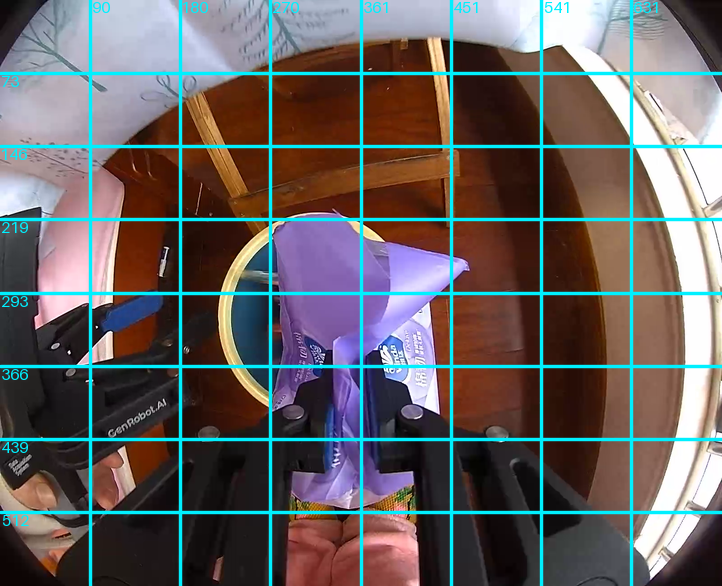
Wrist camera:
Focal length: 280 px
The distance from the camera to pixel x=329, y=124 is 0.646 m.
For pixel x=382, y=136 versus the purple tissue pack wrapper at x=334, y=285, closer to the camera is the purple tissue pack wrapper at x=334, y=285.
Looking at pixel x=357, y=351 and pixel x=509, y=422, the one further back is pixel x=509, y=422.
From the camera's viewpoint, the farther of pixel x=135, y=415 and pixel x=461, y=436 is pixel x=135, y=415.
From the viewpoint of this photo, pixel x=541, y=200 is 0.497 m away.
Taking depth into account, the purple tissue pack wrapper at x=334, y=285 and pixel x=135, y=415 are 0.118 m apart.
